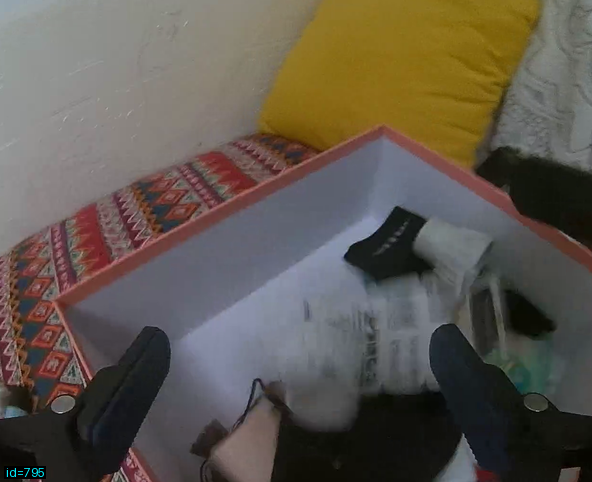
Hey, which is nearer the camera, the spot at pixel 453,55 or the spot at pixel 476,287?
the spot at pixel 476,287
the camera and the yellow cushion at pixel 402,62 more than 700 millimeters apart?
no
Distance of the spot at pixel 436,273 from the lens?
approximately 268 millimeters
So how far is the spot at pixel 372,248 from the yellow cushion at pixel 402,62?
approximately 313 millimeters
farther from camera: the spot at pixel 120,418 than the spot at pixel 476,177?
no
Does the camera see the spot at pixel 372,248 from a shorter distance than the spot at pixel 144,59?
yes
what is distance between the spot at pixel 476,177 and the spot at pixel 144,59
approximately 500 millimeters
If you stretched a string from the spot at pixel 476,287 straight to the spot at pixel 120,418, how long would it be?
approximately 294 millimeters
